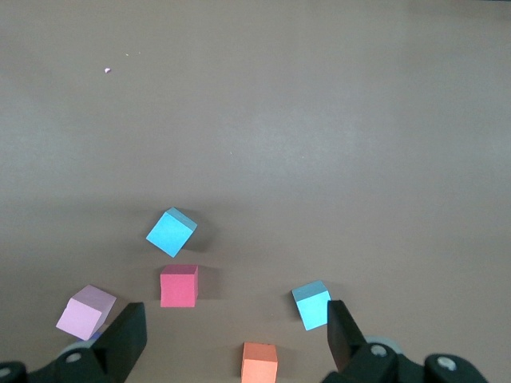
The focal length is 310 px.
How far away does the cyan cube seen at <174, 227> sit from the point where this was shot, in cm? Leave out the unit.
53.0
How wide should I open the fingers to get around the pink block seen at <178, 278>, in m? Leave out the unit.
0.063
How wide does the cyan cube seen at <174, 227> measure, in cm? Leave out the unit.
5.9
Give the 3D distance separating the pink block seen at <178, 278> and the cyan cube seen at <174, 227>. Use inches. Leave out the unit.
3.6
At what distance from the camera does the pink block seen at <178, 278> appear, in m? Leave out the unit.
0.542
